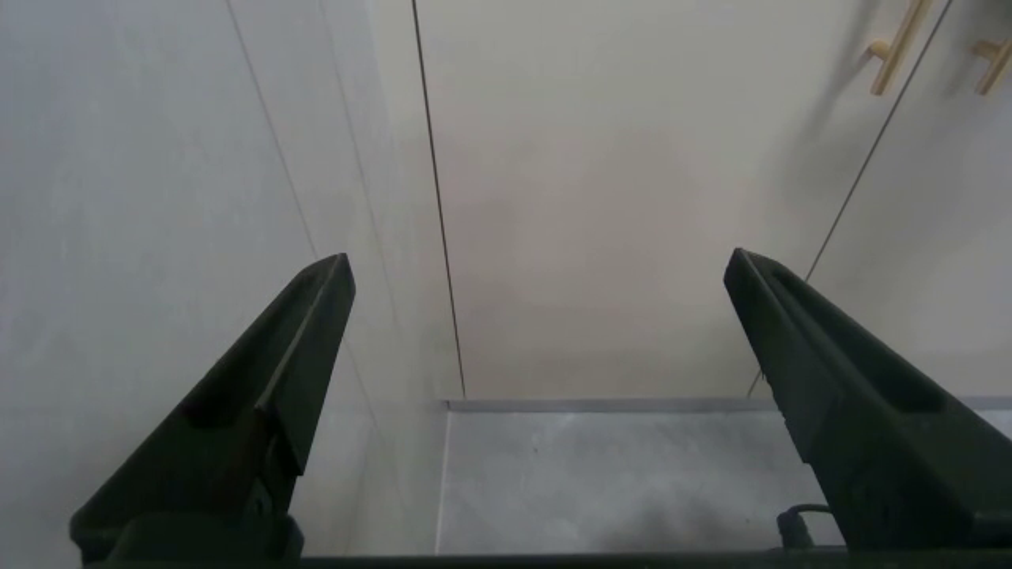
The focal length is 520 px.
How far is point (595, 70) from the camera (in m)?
0.396
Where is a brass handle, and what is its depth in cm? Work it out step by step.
Position in the image: (996, 52)
Edge pixels: (992, 43), (992, 89)
Size in the image = 89 - 43 = 46 px
True size ~ 3.4 cm
Distance = focal length * true size / size in the image = 520 * 3.4 / 46 = 38.4 cm
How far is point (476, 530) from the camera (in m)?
0.689
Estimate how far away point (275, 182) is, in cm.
21.3
